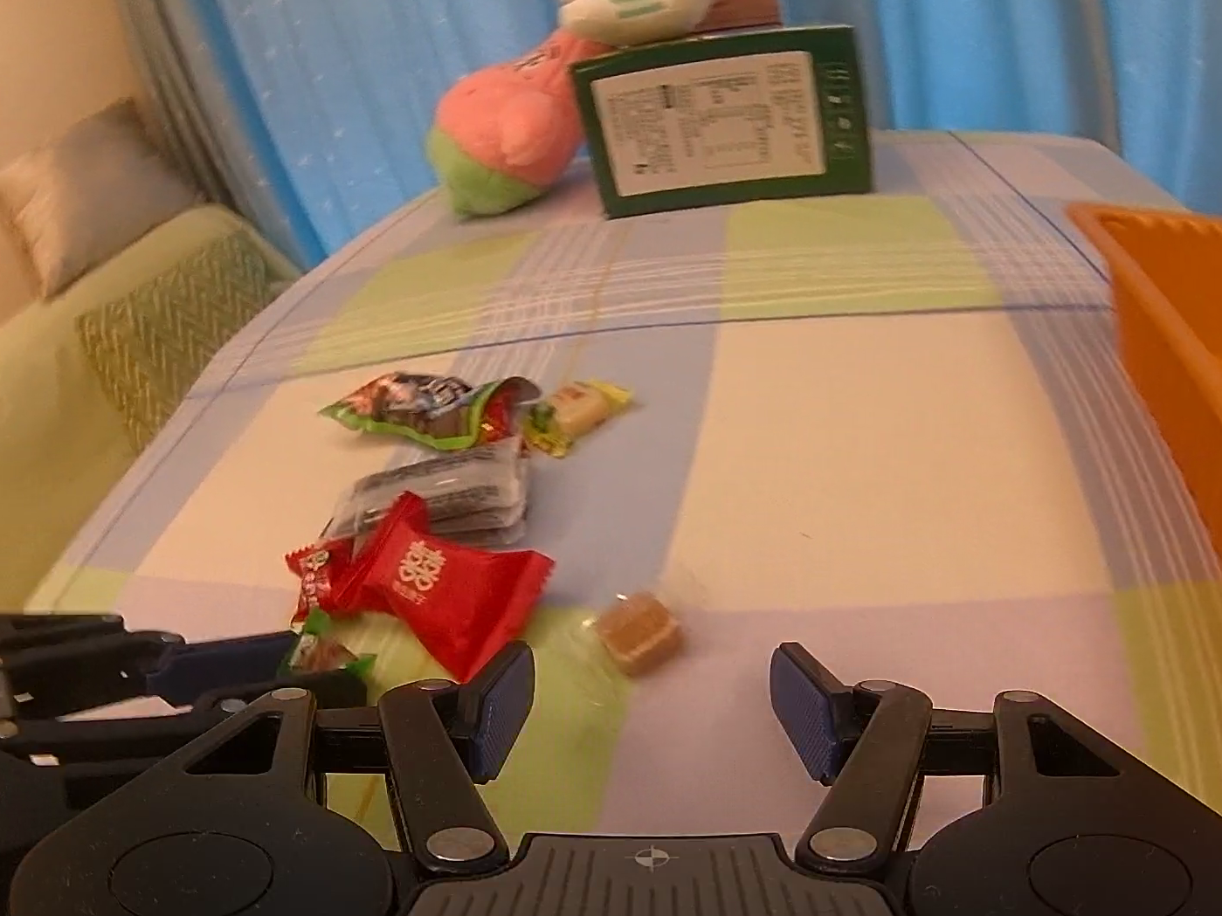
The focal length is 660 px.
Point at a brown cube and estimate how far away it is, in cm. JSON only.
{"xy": [640, 634], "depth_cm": 18.1}
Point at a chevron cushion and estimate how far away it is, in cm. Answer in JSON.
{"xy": [150, 342], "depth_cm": 88.5}
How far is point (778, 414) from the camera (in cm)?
25.5
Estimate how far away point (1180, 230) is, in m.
0.198
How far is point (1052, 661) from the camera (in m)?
0.154
